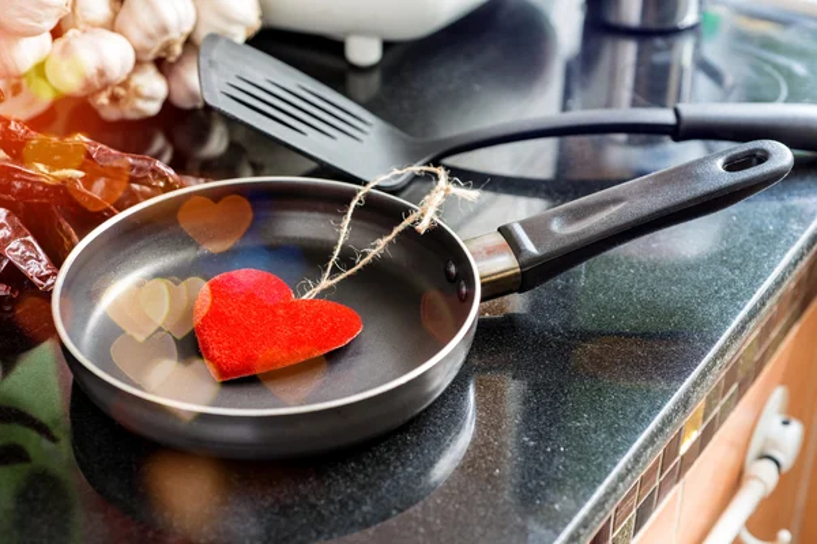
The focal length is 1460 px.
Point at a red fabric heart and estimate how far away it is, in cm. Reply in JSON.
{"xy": [264, 325], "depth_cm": 65.1}
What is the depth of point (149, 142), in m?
0.876
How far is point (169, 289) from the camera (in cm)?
70.9
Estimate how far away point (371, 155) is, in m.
0.827
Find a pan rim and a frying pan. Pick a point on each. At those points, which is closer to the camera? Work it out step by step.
Pan rim: at (255, 412), depth ≈ 57.9 cm
Frying pan: at (384, 293), depth ≈ 71.0 cm
Compare the depths: 57.9 < 71.0
Answer: pan rim
